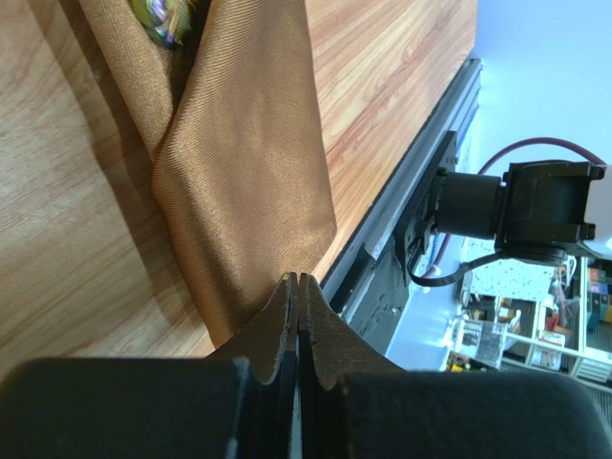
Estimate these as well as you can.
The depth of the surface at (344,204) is 25.1 centimeters.
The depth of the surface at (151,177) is 11.5 centimeters.
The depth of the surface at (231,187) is 13.2 centimeters.
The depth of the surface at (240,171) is 13.6 centimeters.
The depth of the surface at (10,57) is 8.3 centimeters.
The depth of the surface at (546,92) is 61.0 centimeters.
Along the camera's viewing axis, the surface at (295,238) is 18.0 centimeters out.
